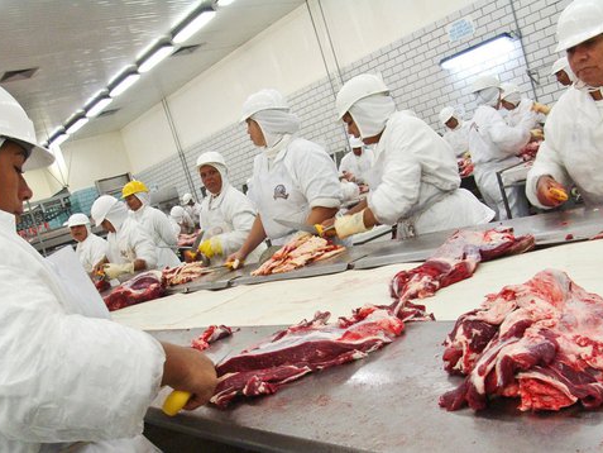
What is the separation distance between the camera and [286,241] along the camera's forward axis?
17.2ft

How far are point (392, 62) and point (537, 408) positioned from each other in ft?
33.6

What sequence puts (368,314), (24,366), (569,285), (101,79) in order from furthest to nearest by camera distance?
(101,79) > (368,314) > (569,285) > (24,366)

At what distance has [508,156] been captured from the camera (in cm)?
801

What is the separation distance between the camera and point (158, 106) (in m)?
17.3

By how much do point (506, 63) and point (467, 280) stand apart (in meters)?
7.99

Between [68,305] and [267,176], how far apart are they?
3.77 m

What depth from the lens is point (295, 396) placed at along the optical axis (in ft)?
5.52

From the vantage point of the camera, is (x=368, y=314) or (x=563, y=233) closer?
(x=368, y=314)

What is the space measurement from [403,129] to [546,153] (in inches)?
39.1

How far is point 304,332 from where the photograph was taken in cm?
209

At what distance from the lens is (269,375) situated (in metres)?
1.82

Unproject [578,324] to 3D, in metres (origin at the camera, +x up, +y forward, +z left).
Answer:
(-0.25, 1.40, -0.70)

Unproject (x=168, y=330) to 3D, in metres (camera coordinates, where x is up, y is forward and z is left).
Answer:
(-0.61, 3.30, 0.78)

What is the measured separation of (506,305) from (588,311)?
0.21m

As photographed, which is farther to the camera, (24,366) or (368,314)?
(368,314)

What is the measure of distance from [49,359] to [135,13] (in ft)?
28.5

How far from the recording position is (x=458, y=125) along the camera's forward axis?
10.1 meters

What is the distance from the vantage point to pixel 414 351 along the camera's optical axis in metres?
1.71

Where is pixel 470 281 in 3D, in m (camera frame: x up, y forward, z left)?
(-0.24, 2.42, -0.74)

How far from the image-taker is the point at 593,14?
2.97m

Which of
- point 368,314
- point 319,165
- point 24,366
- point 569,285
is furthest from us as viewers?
point 319,165

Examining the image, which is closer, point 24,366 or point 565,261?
point 24,366
